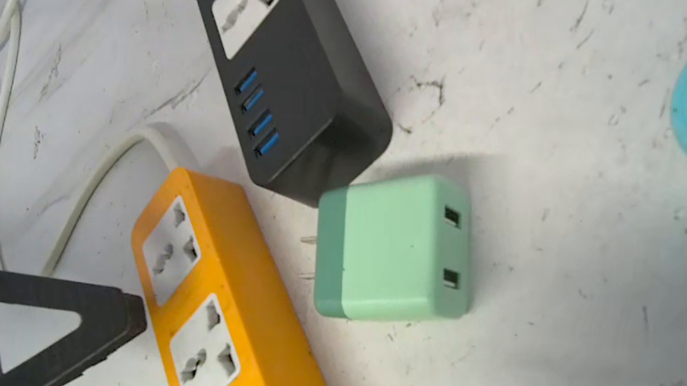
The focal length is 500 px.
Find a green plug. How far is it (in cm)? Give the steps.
Pixel: (391, 255)
Opposite edges: (317, 248), (469, 248)
Size in the image = 469 - 317 = 152 px
Physical size ~ 4.9 cm
Depth = focal length * physical size / size in the image = 500 * 4.9 / 152 = 16.1 cm
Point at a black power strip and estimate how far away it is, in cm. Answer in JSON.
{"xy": [302, 97], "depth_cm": 17.9}
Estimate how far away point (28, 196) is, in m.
0.41
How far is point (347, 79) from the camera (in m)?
0.18
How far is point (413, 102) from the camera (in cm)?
18.8
